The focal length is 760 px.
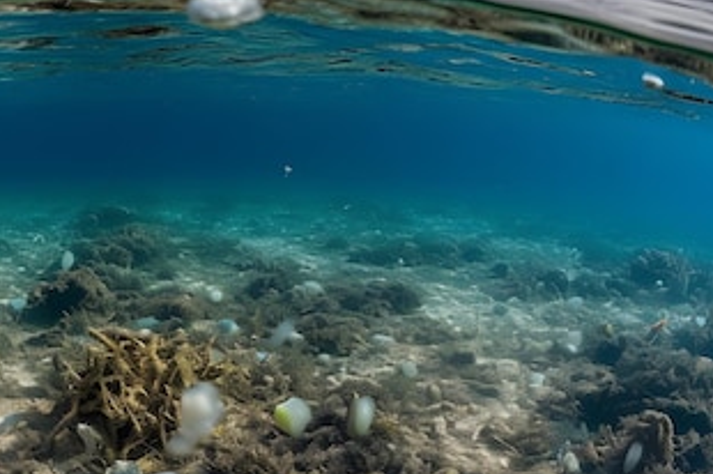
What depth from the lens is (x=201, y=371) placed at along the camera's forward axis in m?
2.93

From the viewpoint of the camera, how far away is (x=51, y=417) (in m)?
2.82

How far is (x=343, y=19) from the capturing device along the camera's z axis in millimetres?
5711

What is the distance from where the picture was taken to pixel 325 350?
342 centimetres

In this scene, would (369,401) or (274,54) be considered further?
(274,54)

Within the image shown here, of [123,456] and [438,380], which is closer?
[123,456]

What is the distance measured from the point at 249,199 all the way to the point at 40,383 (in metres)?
4.94

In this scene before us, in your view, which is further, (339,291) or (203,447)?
(339,291)

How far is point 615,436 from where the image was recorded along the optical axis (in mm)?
3385

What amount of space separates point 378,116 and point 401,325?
642cm

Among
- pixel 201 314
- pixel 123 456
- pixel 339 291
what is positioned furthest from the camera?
pixel 339 291

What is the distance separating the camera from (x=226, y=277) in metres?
3.83

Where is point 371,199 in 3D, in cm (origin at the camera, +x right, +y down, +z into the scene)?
(14, -44, 886)

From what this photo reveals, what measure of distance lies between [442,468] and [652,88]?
541 centimetres

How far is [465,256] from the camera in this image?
18.7 feet

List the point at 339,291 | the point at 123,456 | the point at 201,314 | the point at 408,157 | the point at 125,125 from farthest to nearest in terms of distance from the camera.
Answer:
the point at 408,157
the point at 125,125
the point at 339,291
the point at 201,314
the point at 123,456

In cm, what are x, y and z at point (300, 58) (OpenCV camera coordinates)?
(-55, -170, 723)

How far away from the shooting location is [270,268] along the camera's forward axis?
167 inches

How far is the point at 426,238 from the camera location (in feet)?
19.1

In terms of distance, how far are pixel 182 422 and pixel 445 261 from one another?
2.93 m

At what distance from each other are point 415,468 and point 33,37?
474 centimetres

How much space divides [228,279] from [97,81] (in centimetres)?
245

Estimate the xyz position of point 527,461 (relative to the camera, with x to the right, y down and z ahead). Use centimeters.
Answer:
(68, 91, 328)
